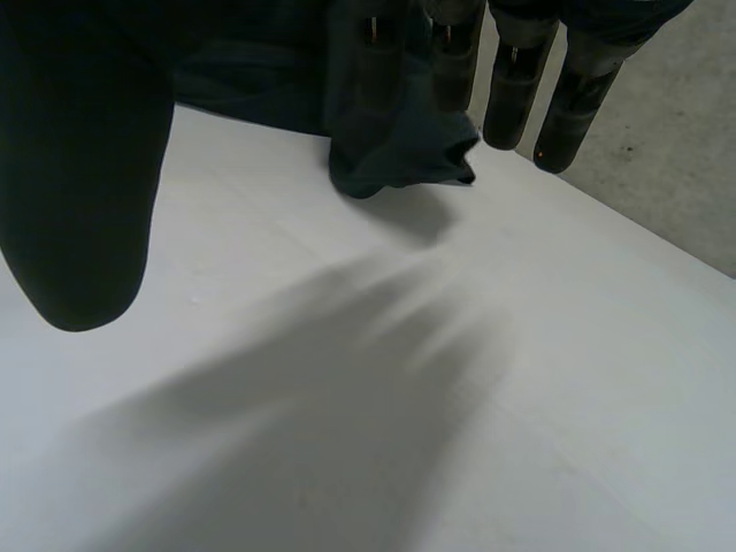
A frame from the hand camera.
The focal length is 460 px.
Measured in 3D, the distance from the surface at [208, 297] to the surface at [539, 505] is 0.152 m.
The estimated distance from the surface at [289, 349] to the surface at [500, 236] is 0.221 m.
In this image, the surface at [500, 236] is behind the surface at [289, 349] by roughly 0.165 m.
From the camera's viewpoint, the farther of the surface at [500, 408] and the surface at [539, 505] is the surface at [500, 408].
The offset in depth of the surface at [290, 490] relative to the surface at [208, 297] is -0.049 m.
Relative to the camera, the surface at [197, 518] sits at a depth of 0.126 m.
